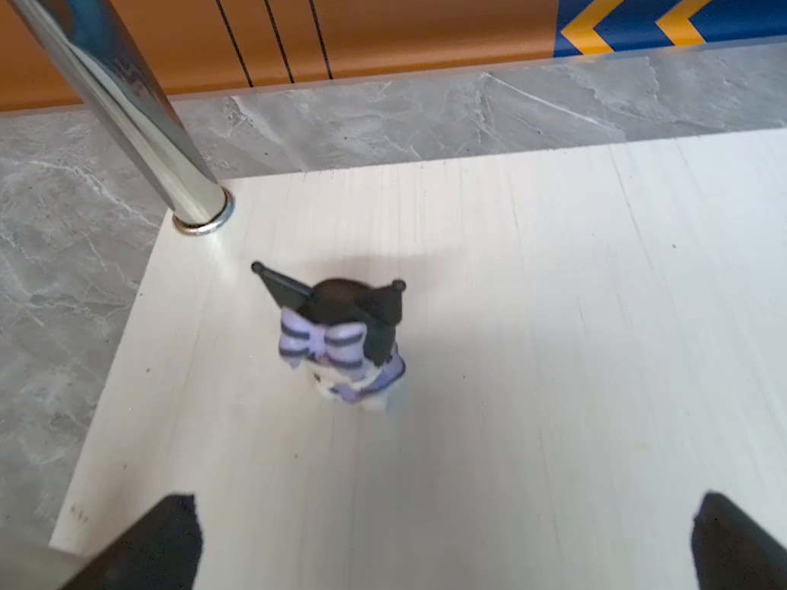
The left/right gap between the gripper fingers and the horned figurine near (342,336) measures 1.3 inches to the left.
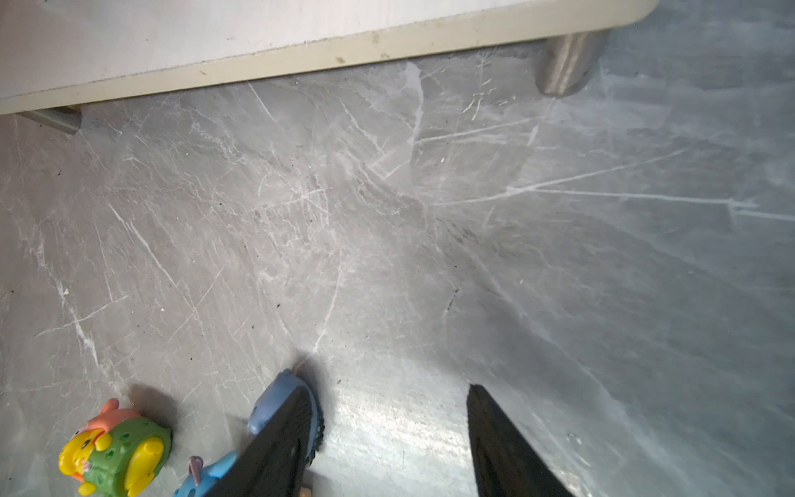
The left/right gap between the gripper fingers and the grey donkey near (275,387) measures 2.6 inches to the left.
